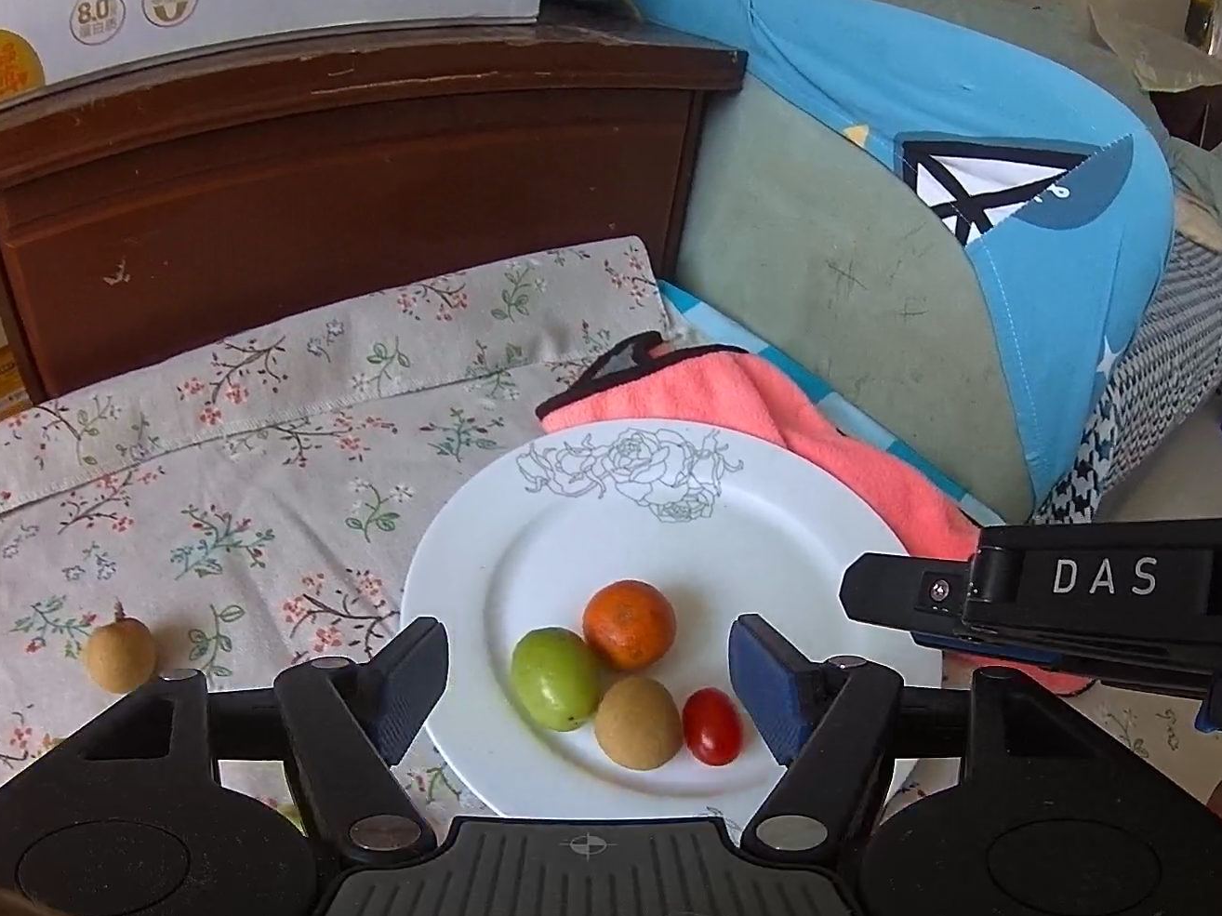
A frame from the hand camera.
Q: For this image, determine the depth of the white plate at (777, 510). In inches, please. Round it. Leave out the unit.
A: 12
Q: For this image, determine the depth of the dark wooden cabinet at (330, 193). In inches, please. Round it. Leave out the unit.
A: 13
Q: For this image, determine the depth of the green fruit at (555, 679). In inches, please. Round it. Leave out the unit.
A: 8
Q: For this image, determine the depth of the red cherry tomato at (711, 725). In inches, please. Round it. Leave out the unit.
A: 8
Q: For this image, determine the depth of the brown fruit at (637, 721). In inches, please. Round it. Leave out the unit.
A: 8
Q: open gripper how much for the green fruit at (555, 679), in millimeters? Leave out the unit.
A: 30
